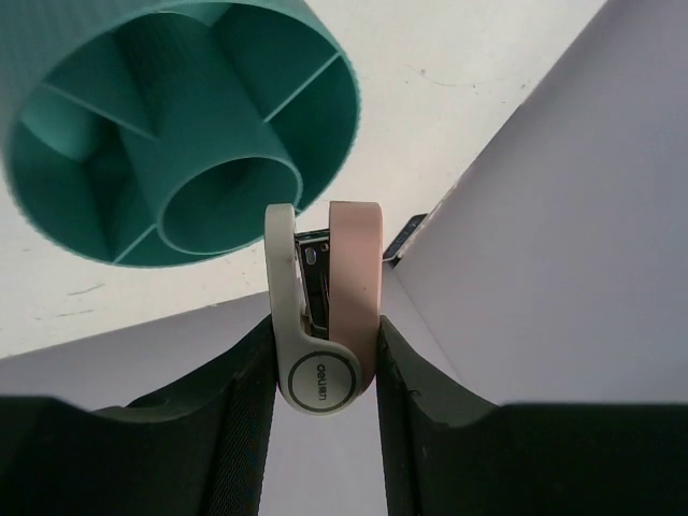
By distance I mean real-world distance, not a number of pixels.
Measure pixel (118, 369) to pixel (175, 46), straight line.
41.4cm.
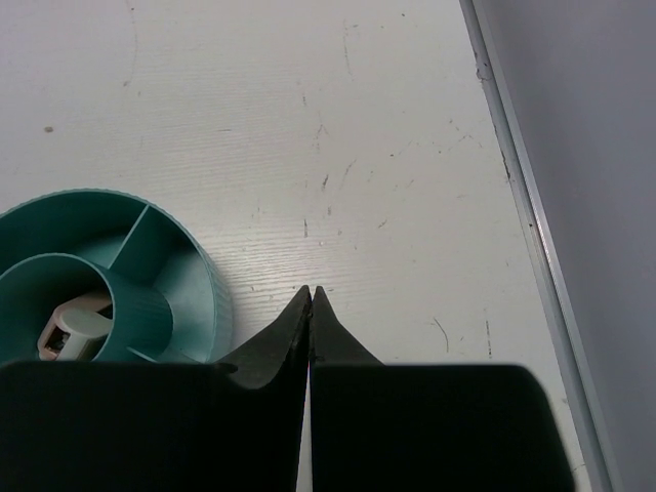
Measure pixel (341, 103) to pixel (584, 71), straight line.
20.6cm.
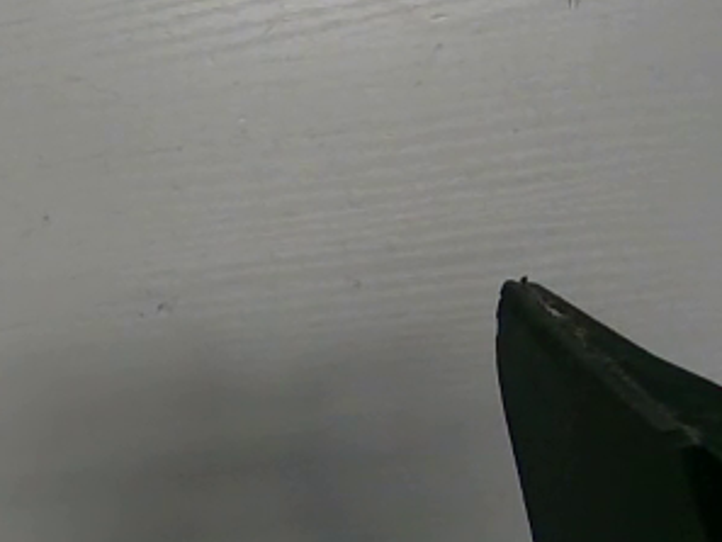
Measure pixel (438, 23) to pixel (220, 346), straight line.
10.9cm.
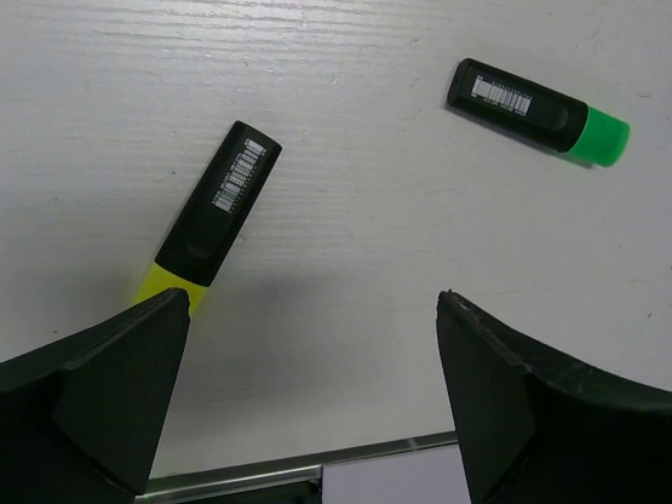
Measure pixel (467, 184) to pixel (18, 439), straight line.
22.9cm.
